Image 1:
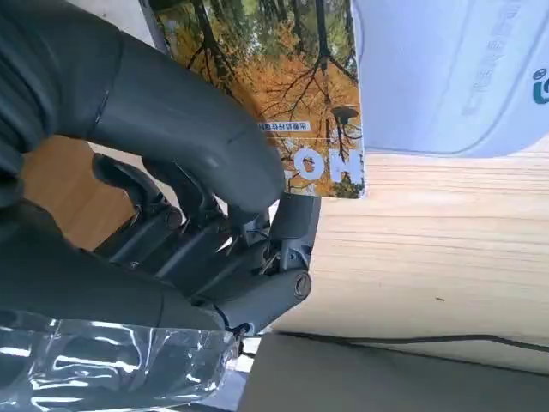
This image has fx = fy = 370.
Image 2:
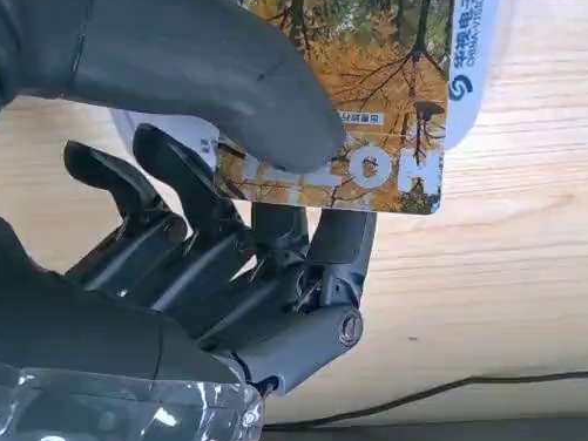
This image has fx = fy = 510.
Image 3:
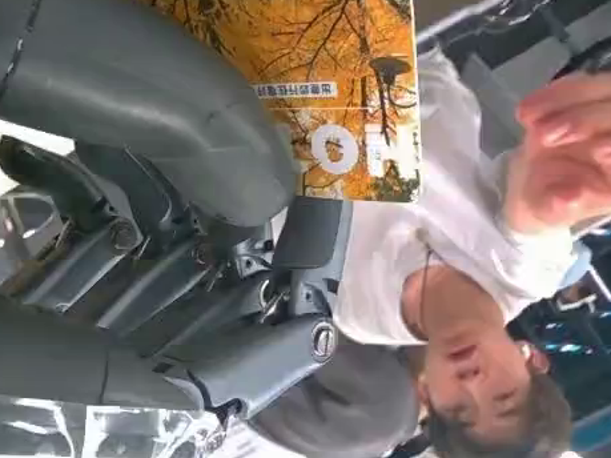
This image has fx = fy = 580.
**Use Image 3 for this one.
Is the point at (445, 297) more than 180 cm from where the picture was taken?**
no

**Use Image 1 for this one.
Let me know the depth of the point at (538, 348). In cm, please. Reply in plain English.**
Measured from the camera, the point at (538, 348) is 27.3 cm away.

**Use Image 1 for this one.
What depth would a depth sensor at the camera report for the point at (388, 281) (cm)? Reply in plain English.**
The distance from the camera to the point at (388, 281) is 26.1 cm.

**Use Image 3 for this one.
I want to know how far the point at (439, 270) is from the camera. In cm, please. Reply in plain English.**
The camera depth at the point at (439, 270) is 91.8 cm.

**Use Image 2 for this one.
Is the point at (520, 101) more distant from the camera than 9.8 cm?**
yes

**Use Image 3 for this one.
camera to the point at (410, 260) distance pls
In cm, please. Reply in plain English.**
From where the picture was taken, the point at (410, 260) is about 94.3 cm away.

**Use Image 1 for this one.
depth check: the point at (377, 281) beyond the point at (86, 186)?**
yes

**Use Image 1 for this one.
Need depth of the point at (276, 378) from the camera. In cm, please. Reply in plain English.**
Seen from the camera, the point at (276, 378) lies at a depth of 34.6 cm.

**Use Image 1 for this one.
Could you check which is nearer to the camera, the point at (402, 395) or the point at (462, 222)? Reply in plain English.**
Comparing the point at (402, 395) and the point at (462, 222), the smaller distance from the camera belongs to the point at (462, 222).

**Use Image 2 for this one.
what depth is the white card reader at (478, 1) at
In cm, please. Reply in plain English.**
The distance from the camera to the white card reader at (478, 1) comes out to 14.9 cm.

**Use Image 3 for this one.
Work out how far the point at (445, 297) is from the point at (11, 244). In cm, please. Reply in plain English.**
The segment joining the point at (445, 297) and the point at (11, 244) has a length of 153.8 cm.

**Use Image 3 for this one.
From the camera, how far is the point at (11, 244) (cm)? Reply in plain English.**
Looking through the camera, the point at (11, 244) is about 186.7 cm away.

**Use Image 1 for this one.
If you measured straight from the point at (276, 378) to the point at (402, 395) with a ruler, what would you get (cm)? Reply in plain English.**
The estimated distance from the point at (402, 395) to the point at (276, 378) is 11.3 cm.

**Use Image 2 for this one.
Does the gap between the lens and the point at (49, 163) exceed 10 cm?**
yes

